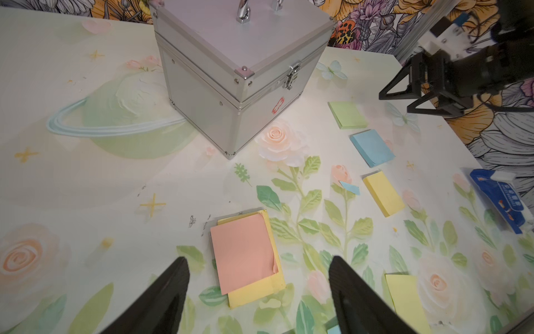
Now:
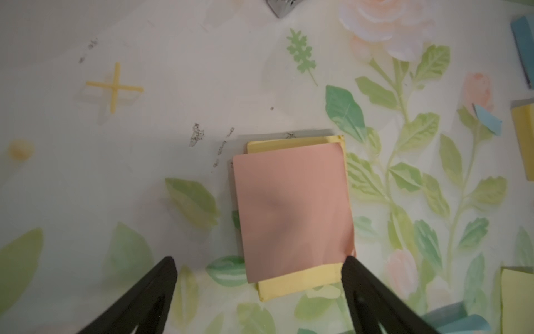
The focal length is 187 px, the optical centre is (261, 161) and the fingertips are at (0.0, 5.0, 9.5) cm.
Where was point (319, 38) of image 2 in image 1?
[250, 164]
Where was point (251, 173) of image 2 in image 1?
[219, 235]
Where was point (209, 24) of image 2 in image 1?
[197, 168]
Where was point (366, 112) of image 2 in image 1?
[279, 195]
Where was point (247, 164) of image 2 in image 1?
[217, 231]
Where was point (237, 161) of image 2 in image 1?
[212, 230]
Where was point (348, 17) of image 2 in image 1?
[263, 152]
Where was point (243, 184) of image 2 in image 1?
[216, 241]
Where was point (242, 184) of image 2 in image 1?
[215, 242]
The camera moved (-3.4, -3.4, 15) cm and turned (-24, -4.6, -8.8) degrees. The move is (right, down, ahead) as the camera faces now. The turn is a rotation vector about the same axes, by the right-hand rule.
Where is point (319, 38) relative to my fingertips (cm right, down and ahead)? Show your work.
Match in image 1: (250, 164)
Lens distortion: small
Corrected for the turn = (250, 164) rotated by (24, 4.6, 8.8) degrees = (271, 81)
Shift in x = 271 - 319 = -48 px
Pixels from centre = 271 - 261 = 10 px
Depth = (focal length * move right - pixels from centre * move ahead) / shift = (187 * (-3.4) - 10 * 15) / (-48) = (-635.8 - 150) / (-48) = -785.8 / (-48) = 16.4 cm
Right of the camera: about 5.1 cm
Down from the camera: about -10.1 cm
Offset = (right, down, depth) - fingertips = (5.1, -10.1, 16.4) - (0.0, 5.0, 9.5) = (5.1, -15.1, 6.9) cm
Would the fingertips close on that exact spot? no
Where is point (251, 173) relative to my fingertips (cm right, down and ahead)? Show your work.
Match in image 1: (219, 235)
Lens distortion: small, but non-square pixels can throw off triangulation
Depth by eye: about 12.0 cm
Right of the camera = (x - centre x) * depth / focal length = (251 - 261) * 12.0 / 187 = -0.6 cm
Down from the camera = (y - centre y) * depth / focal length = (173 - 161) * 12.0 / 187 = 0.8 cm
Offset = (right, down, depth) - fingertips = (-0.6, 0.8, 12.0) - (0.0, 5.0, 9.5) = (-0.6, -4.2, 2.5) cm
Would the fingertips close on that exact spot? no
